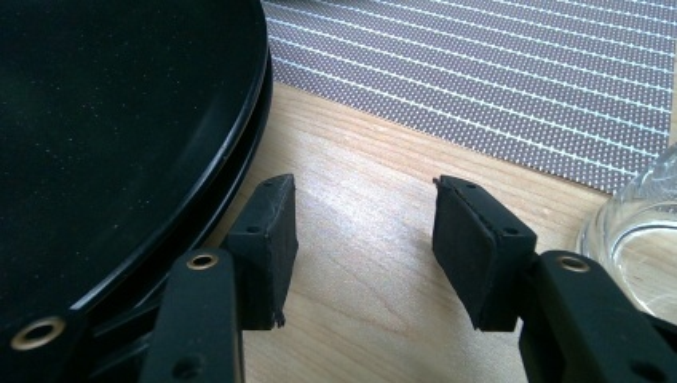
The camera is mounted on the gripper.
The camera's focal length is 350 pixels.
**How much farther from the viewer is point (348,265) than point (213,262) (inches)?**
1.8 in

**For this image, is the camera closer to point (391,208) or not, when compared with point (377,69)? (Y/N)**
Y

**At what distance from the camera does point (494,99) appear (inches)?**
5.6 in

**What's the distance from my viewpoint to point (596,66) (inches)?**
5.9 in

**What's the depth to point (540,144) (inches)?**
5.1 in

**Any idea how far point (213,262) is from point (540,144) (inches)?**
4.8 in

